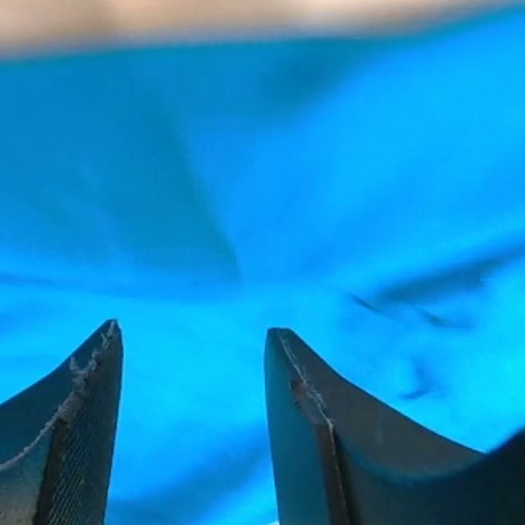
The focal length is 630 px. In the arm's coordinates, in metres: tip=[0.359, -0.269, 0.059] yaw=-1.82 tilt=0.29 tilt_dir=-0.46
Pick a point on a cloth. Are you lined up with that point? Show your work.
Cloth: at (476, 206)
Going straight down, the gripper lands at: (190, 248)
Gap right in the image ≈ 0.080 m
Gap up in the image ≈ 0.013 m
Image right, in the arm's axes = (cos(yaw), sin(yaw)) = (cos(-1.82), sin(-1.82)) = (-0.247, -0.969)
Image up, in the arm's axes = (-sin(yaw), cos(yaw)) = (0.969, -0.247)
Move = gap right × image right + gap up × image up = 0.080 × (-0.247, -0.969) + 0.013 × (0.969, -0.247) = (-0.007, -0.081) m
New position = tip + move = (0.359, -0.269) + (-0.007, -0.081) = (0.352, -0.350) m
Length of the move = √((-0.007)² + (-0.081)²) = 0.081 m
Lined up (within 0.02 m)? 0.081 ≥ 0.02, so no
